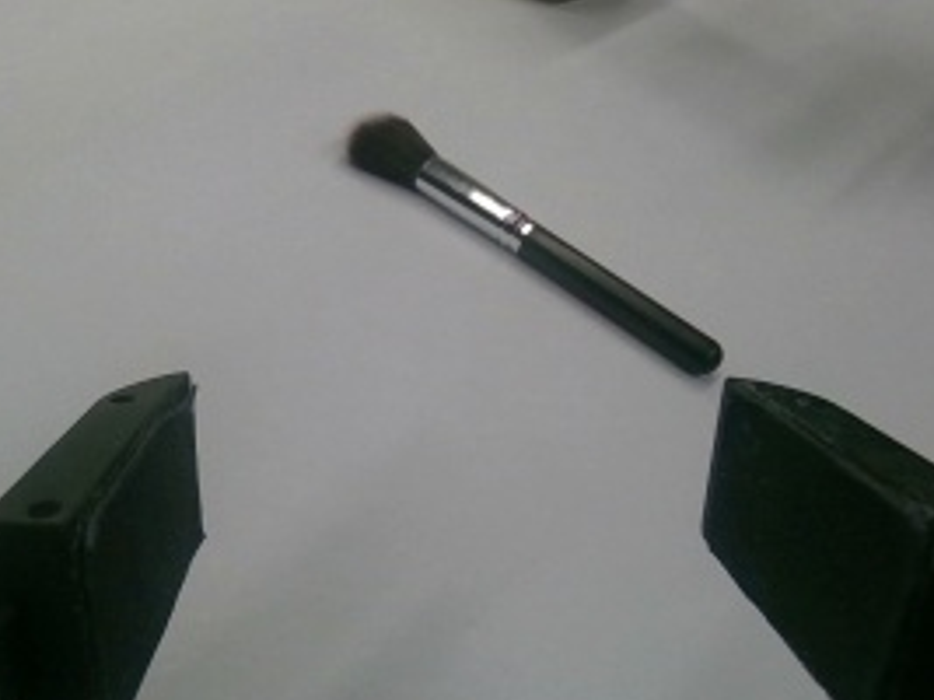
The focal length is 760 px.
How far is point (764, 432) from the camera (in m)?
0.09
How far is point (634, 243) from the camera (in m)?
0.28
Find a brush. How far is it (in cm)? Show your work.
Position in the image: (390, 148)
Endpoints: (359, 129), (721, 355)
Apparent size = sqrt((721 - 359)^2 + (355 - 129)^2) = 427 px
Actual size ≈ 14.9 cm
Depth = focal length * actual size / apparent size = 760 * 14.9 / 427 = 26.5 cm
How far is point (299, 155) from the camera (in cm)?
28.5
